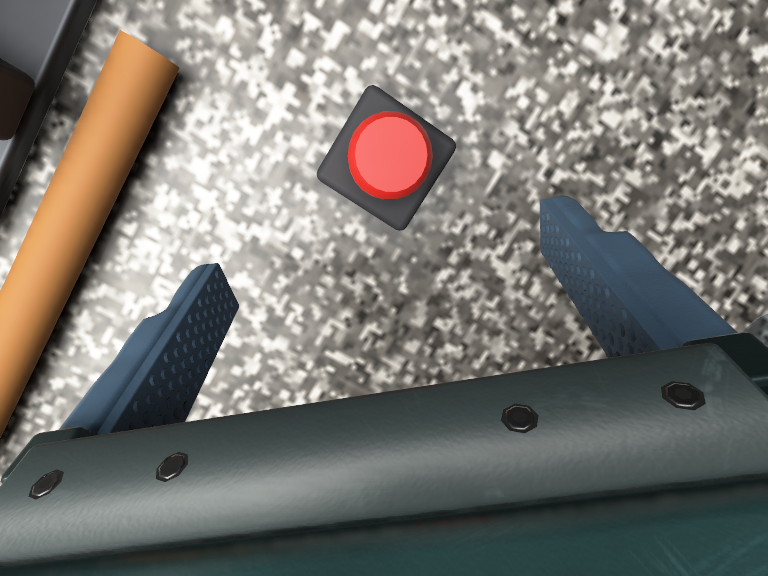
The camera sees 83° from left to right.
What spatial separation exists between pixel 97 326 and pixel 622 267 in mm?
231

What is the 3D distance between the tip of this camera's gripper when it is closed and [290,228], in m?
0.077

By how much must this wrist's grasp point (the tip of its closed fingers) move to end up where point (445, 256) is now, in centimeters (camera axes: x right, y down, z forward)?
(3.3, -0.5, 6.9)

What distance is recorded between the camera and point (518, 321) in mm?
231

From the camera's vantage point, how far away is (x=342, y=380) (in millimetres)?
231

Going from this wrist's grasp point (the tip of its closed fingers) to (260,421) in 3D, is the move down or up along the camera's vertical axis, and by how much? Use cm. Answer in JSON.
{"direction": "down", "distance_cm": 3.2}

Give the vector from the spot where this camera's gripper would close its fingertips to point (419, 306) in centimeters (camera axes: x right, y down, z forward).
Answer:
(2.0, 2.1, 7.3)

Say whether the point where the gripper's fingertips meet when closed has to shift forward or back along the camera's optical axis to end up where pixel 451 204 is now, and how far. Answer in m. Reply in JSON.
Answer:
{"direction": "forward", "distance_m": 0.064}

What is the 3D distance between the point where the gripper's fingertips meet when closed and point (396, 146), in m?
0.055

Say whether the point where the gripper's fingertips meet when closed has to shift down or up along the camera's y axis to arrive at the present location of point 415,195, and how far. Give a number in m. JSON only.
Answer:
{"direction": "up", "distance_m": 0.033}

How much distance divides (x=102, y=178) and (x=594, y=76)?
0.229m

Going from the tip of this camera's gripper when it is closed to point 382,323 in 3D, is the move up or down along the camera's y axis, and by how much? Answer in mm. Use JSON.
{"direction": "down", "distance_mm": 30}

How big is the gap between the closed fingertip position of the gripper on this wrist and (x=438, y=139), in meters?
0.079

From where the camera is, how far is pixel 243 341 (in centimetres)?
22.3

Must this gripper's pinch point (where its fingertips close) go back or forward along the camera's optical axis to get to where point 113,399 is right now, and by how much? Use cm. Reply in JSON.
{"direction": "back", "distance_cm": 5.3}

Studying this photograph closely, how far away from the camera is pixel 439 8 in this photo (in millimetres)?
198

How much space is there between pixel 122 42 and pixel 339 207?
10.8 cm

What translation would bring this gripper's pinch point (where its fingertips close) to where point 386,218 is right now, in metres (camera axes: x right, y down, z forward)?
(0.003, -0.022, 0.053)

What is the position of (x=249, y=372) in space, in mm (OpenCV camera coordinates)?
(-70, 44, 226)

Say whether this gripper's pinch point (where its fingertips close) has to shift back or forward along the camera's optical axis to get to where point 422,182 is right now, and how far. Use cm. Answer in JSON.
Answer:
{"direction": "forward", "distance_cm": 3.3}
